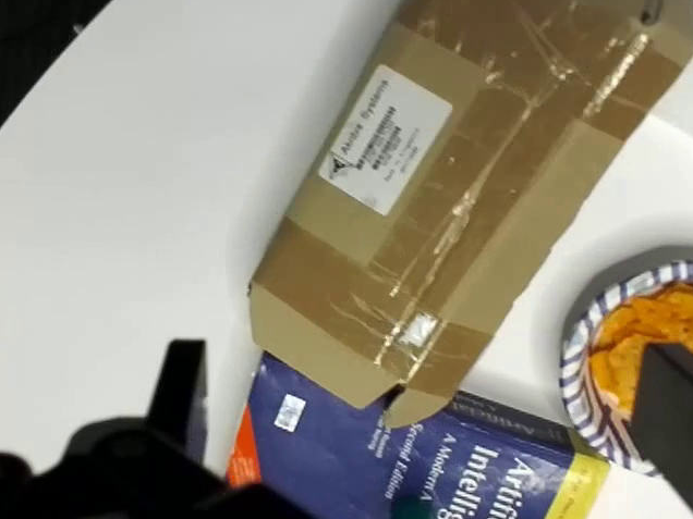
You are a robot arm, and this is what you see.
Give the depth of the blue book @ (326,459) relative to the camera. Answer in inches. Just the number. 21.9
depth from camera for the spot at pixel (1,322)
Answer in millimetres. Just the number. 602
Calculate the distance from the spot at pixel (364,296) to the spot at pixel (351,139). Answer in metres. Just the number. 0.097
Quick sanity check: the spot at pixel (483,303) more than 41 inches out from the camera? no
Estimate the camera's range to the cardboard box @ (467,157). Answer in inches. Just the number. 18.5
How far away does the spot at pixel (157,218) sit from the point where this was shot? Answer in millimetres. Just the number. 565
